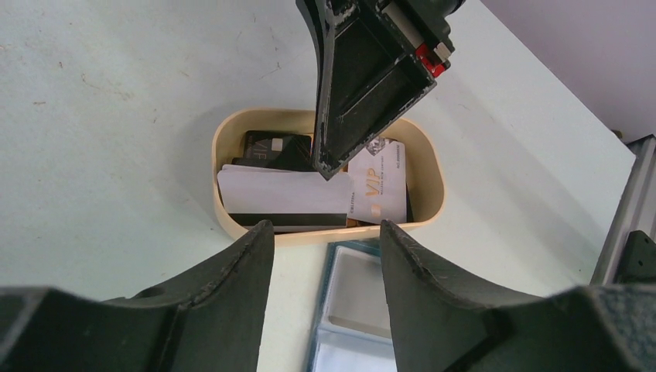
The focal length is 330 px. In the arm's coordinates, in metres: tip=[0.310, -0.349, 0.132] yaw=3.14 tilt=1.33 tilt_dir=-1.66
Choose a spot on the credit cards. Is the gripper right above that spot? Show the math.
Credit cards: pixel (282, 194)
Going straight down, the gripper lands at: (275, 273)
Offset right in the picture: about -0.005 m (measured in the arm's xy plane; from this camera angle, the point appears right of the landing spot)
Offset up in the picture: about 0.049 m
Picture right, in the arm's axes = (cos(yaw), sin(yaw)) = (cos(3.14), sin(3.14)) = (-1.000, 0.002)
Picture up, in the arm's axes = (-sin(yaw), cos(yaw)) = (-0.002, -1.000)
Move = offset right * picture right + offset up * picture up = -0.005 * (-1.000, 0.002) + 0.049 * (-0.002, -1.000) = (0.005, -0.049) m
Goal = tip + move = (0.310, -0.349) + (0.005, -0.049) = (0.315, -0.398) m
Distance to move = sqrt(0.005^2 + (-0.049)^2) = 0.049 m
Lined up (within 0.02 m)? 0.049 >= 0.02, so no
